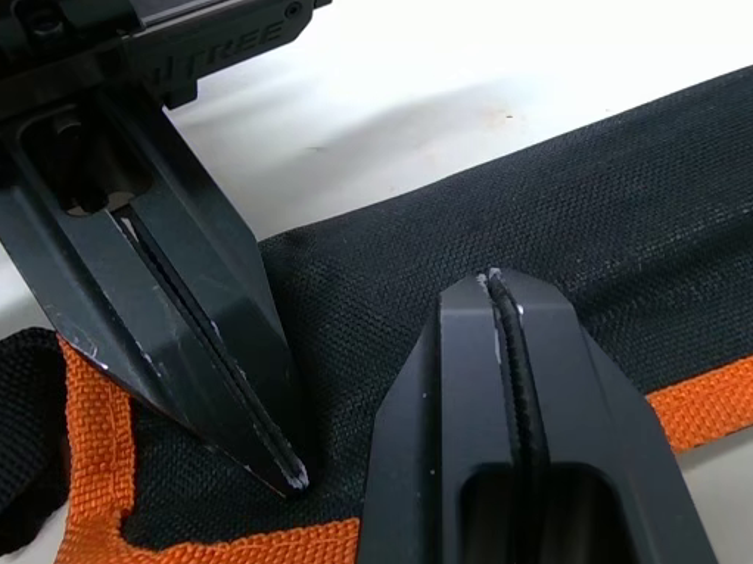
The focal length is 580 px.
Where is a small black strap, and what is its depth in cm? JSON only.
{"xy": [8, 446], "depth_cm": 10.3}
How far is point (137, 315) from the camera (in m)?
0.09
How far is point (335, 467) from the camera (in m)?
0.09
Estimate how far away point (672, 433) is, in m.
0.10
